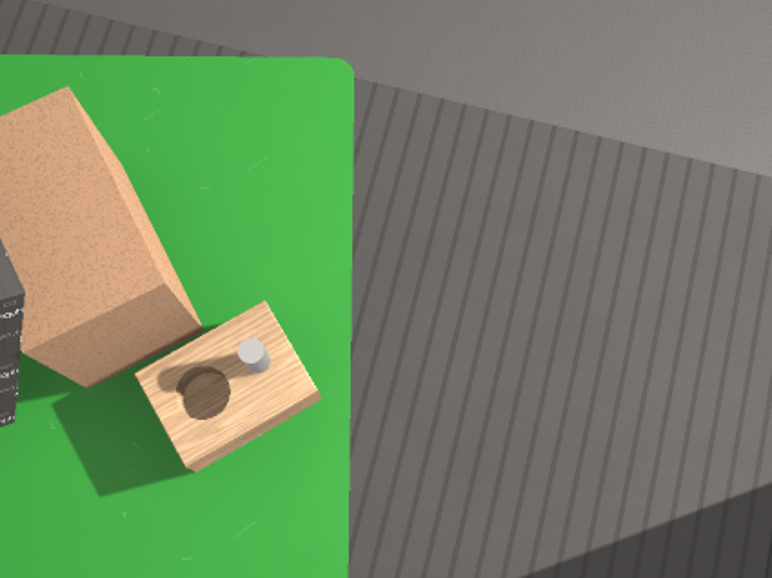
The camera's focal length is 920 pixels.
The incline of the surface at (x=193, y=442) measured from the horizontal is 0 degrees.
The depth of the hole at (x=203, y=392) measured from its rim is 16mm.
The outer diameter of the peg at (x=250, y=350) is 11mm.
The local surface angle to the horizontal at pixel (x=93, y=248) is 0 degrees.
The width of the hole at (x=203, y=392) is 25mm.
